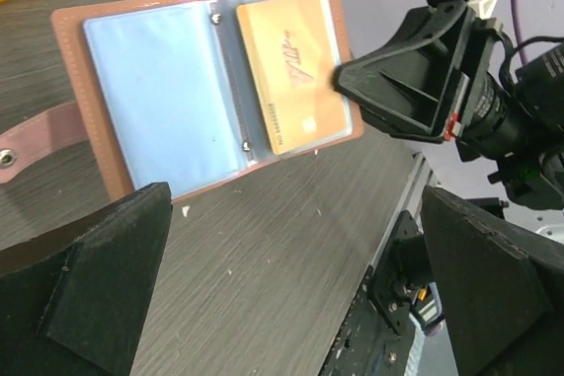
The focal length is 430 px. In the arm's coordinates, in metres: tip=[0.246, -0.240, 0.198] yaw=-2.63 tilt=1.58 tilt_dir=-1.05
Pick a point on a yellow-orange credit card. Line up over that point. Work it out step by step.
Yellow-orange credit card: pixel (285, 28)
Spot straight below the gripper: (62, 313)
Offset right in the image ≈ 0.007 m
Offset up in the image ≈ 0.121 m
Image right, in the arm's axes = (cos(yaw), sin(yaw)) = (cos(-2.63), sin(-2.63)) = (-0.872, -0.490)
Image up, in the arm's axes = (-sin(yaw), cos(yaw)) = (0.490, -0.872)
Move = offset right · image right + offset up · image up = 0.007 · (-0.872, -0.490) + 0.121 · (0.490, -0.872) = (0.053, -0.109) m
Goal = tip + move = (0.246, -0.240) + (0.053, -0.109) = (0.299, -0.349) m
Distance to move = √(0.053² + (-0.109)²) = 0.121 m
Lined up already (within 0.02 m)? 0.121 ≥ 0.02, so no
